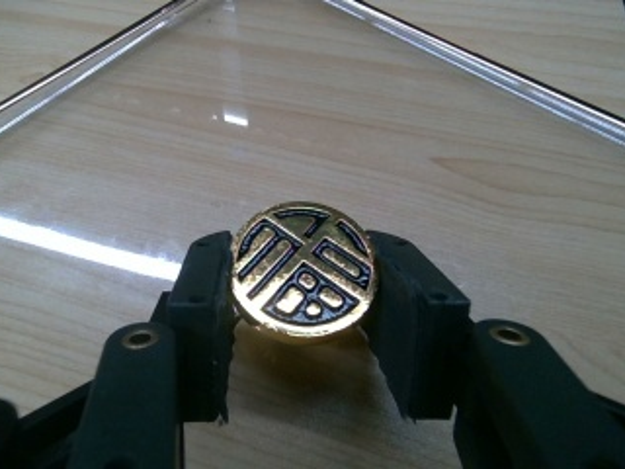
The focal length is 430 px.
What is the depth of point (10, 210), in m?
0.137
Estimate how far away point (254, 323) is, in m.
0.080
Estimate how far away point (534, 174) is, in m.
0.144
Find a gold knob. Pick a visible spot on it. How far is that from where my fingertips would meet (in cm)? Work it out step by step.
Where the fingertips would meet: at (294, 259), depth ≈ 11.2 cm
Gold knob: at (303, 282), depth ≈ 8.3 cm
Forward = object depth - fingertip depth = 8.3 - 11.2 = -2.9 cm
Right of the fingertips ≈ 0.0 cm
Down from the fingertips ≈ 0.3 cm
Total distance = √(forward² + right² + down²) = √((-2.9)² + 0.0² + 0.3²) = 2.9 cm
